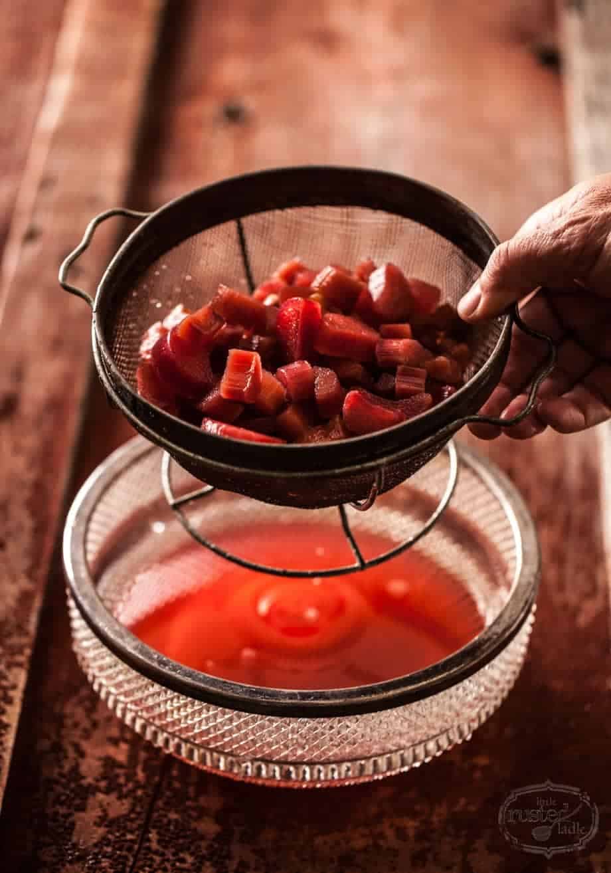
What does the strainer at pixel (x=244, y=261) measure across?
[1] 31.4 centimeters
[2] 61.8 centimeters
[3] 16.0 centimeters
[3]
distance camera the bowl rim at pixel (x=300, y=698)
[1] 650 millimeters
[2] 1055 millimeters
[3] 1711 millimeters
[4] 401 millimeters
[1]
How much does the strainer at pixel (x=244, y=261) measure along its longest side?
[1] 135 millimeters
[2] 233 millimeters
[2]
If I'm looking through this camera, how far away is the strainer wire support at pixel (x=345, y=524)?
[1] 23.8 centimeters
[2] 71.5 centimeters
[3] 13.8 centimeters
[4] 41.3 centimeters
[2]
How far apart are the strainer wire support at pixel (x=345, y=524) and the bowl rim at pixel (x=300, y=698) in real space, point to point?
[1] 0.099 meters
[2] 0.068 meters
[1]
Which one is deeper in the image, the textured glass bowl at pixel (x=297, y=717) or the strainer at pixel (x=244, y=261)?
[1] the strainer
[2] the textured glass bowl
[1]
